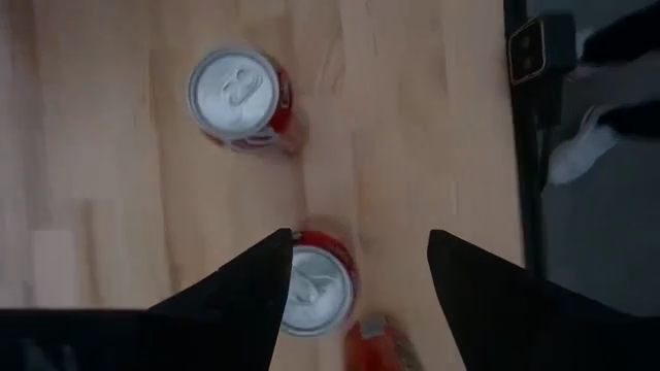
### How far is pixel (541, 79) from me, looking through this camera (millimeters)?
The camera is 266 mm from pixel (541, 79).

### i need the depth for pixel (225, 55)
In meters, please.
Its depth is about 0.193 m.

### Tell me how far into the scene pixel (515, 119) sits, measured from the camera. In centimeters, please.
Roughly 30.4 cm from the viewpoint.

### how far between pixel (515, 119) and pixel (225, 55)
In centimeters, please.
About 25.6 cm apart.

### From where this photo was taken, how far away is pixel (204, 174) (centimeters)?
Estimated at 31.7 cm.

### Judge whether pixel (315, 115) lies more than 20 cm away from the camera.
yes

